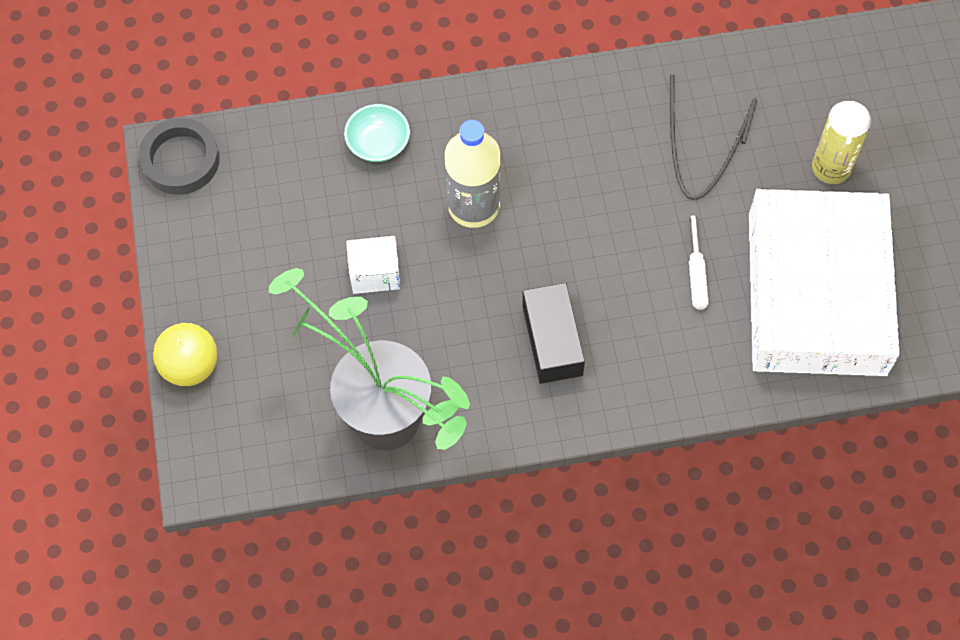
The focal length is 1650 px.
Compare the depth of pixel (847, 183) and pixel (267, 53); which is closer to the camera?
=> pixel (847, 183)
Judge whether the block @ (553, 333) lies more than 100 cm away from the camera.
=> yes
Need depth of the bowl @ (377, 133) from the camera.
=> about 225 cm
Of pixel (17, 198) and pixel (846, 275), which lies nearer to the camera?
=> pixel (846, 275)
